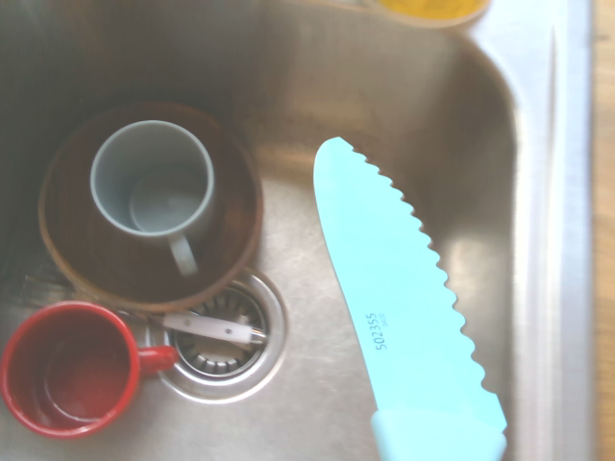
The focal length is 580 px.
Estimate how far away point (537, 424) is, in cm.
29.7
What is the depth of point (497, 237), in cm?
36.0
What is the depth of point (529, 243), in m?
0.331
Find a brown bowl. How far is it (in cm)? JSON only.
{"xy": [144, 279], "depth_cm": 47.8}
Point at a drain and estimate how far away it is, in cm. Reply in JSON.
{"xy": [213, 353], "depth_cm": 50.5}
